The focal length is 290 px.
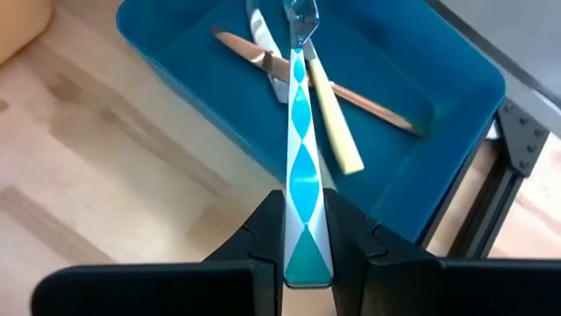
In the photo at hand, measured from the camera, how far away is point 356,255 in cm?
6.7

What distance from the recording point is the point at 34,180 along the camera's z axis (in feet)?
0.717

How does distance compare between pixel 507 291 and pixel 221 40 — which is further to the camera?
pixel 221 40

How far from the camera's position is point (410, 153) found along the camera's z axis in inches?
10.94

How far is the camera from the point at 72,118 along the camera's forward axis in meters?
0.231

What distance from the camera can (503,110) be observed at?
0.284 metres

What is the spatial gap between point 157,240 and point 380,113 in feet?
0.746

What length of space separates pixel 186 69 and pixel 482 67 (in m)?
0.256

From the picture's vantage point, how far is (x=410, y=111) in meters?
0.287

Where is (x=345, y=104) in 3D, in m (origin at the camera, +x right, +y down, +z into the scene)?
(0.063, -0.050, 0.276)

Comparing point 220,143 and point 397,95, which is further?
point 397,95

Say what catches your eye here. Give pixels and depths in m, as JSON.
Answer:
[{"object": "teal-and-white diamond handle", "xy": [301, 132], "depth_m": 0.113}, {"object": "wood-handled knife", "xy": [368, 104], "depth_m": 0.273}, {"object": "yellow-handled knife", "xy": [333, 132], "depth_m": 0.249}]

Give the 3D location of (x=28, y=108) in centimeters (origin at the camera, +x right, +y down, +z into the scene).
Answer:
(-20.1, -3.8, 22.7)

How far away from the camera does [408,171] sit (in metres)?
0.266

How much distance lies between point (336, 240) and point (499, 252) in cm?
28.5

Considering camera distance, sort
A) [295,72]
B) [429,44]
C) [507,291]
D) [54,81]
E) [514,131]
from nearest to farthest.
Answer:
[507,291] → [295,72] → [54,81] → [429,44] → [514,131]

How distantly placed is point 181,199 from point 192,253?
44mm

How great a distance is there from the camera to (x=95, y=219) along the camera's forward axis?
0.726ft
